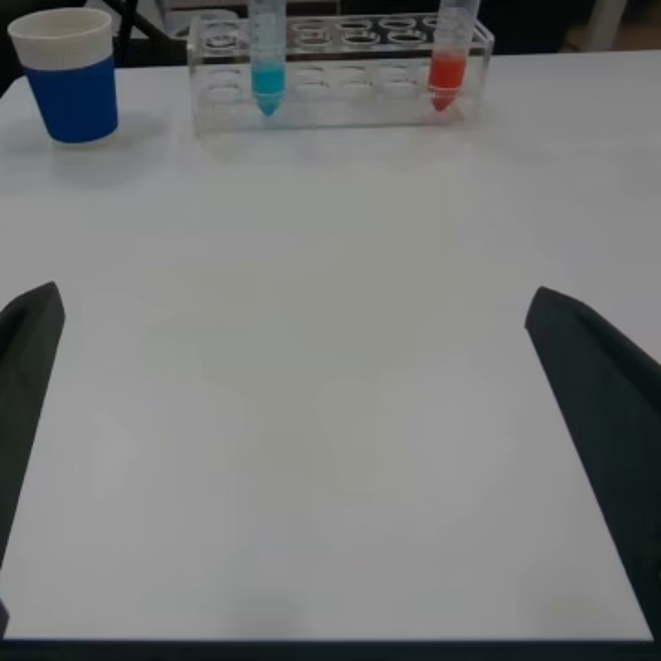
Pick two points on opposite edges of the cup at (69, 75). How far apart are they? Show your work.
Physical size ≈ 6.3 cm
Opposite edges: (27, 79), (112, 73)
Size in the image = √((112 - 27)² + (79 - 73)²) = 85 px
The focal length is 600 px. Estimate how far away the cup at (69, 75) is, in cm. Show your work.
Depth = focal length × physical size / size in the image = 600 × 6.3 / 85 = 44.5 cm
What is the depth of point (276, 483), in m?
0.255
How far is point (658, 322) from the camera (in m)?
0.320
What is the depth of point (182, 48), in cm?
148.9
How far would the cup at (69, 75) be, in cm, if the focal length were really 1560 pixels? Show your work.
Depth = focal length × physical size / size in the image = 1560 × 6.3 / 85 = 115.6 cm
